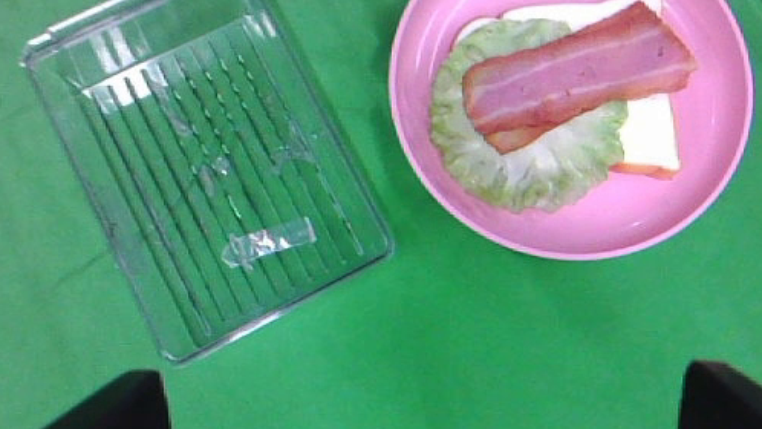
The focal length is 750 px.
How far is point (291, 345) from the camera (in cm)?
43.4
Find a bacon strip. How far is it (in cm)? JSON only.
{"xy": [628, 55], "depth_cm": 43.6}
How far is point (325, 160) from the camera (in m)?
0.451
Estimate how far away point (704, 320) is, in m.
0.446
